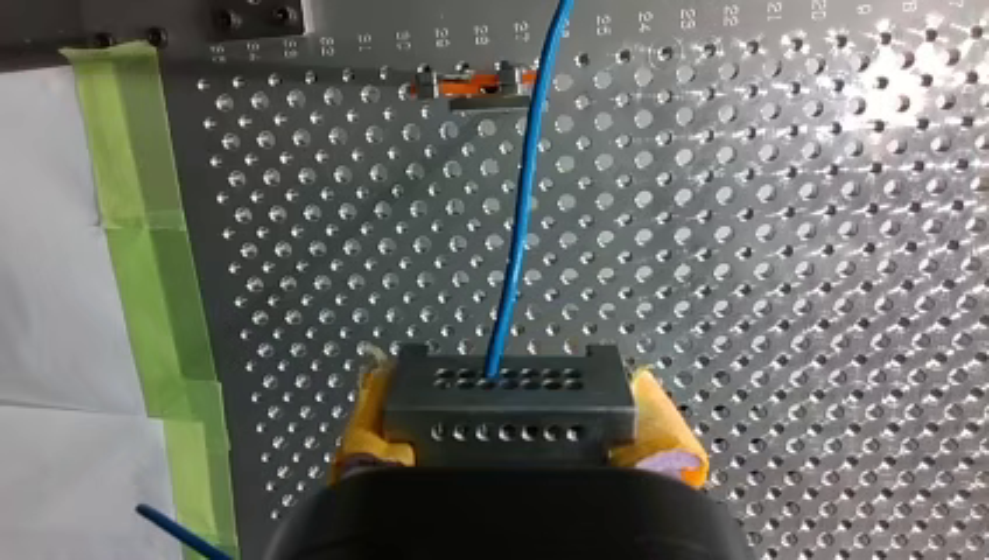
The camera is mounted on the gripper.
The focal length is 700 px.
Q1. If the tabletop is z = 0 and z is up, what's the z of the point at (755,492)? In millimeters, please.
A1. 0

